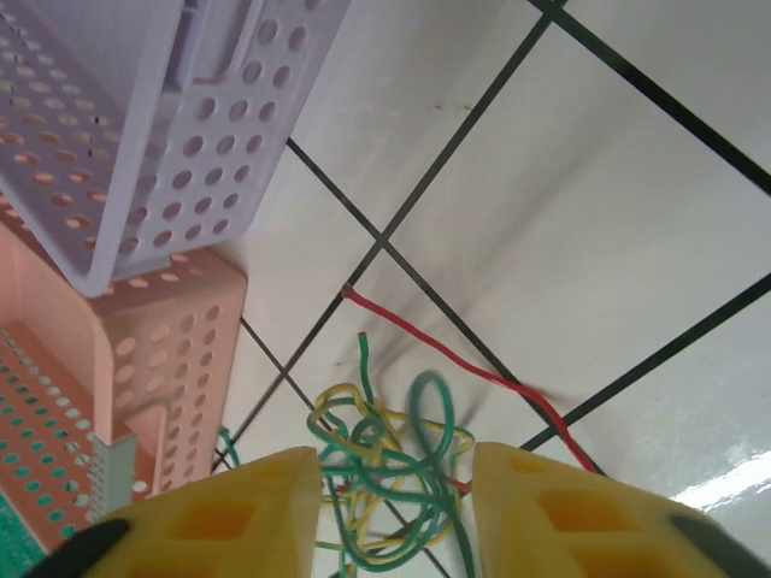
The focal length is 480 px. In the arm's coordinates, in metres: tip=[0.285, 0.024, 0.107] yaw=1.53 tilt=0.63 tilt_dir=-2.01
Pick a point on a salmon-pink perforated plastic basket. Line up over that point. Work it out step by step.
Salmon-pink perforated plastic basket: pixel (135, 360)
Where the gripper would land: (545, 334)
Error right in the picture ≈ -0.147 m
Error up in the picture ≈ -0.015 m
Picture right, in the arm's axes = (cos(yaw), sin(yaw)) = (cos(1.53), sin(1.53)) = (0.041, 0.999)
Picture up, in the arm's axes = (-sin(yaw), cos(yaw)) = (-0.999, 0.041)
Move = error right · picture right + error up · picture up = -0.147 · (0.041, 0.999) + (-0.015) · (-0.999, 0.041) = (0.009, -0.147) m
Target = tip + move = (0.285, 0.024) + (0.009, -0.147) = (0.294, -0.123) m
Length of the move = √(0.009² + (-0.147)²) = 0.147 m
Lined up to begin with (within 0.02 m)? 0.147 ≥ 0.02, so no
